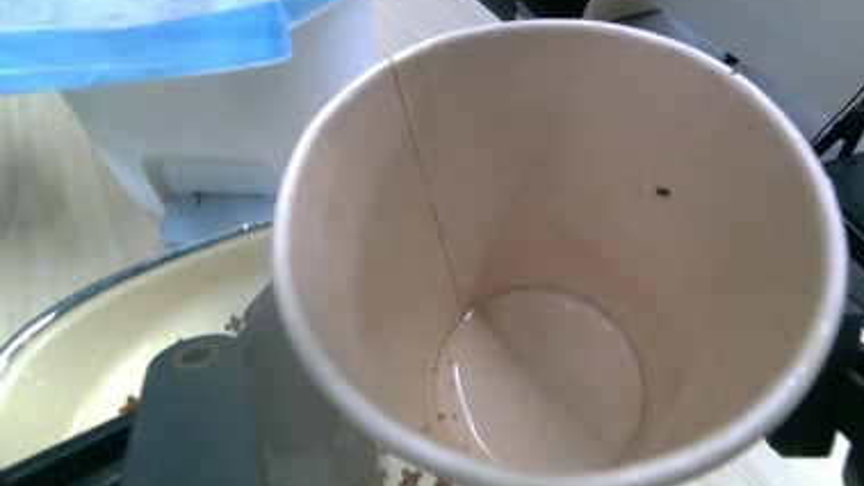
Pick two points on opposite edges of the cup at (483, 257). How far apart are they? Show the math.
Physical span ≈ 7.5 cm
Edges: (274, 257), (846, 257)
Apparent span = 846 - 274 = 572 px
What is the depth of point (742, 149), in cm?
8.3
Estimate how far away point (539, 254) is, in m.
0.160
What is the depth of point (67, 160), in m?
0.354
